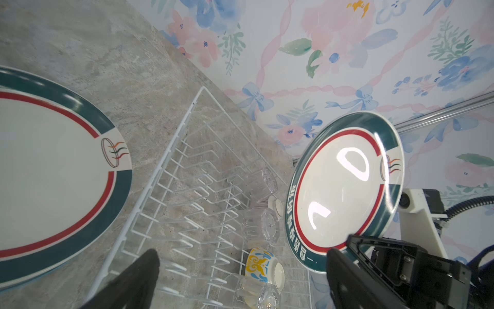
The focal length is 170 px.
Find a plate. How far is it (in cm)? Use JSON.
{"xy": [347, 180], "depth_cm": 21.3}
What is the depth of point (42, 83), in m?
0.202
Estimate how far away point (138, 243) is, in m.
0.266
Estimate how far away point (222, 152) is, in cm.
48.8
